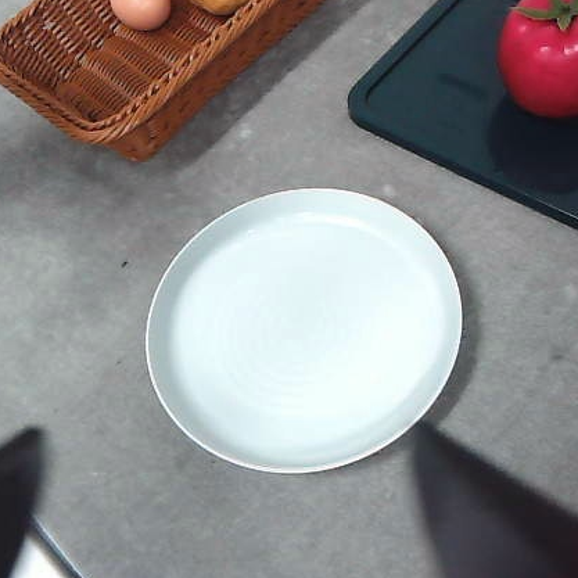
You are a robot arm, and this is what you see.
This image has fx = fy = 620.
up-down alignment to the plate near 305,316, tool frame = 3.1 in down
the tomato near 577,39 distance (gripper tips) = 13.5 in
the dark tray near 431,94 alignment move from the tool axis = 5.7 in right; 1.7 in up
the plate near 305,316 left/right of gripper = right
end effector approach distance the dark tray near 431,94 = 14.0 in
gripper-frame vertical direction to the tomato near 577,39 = up
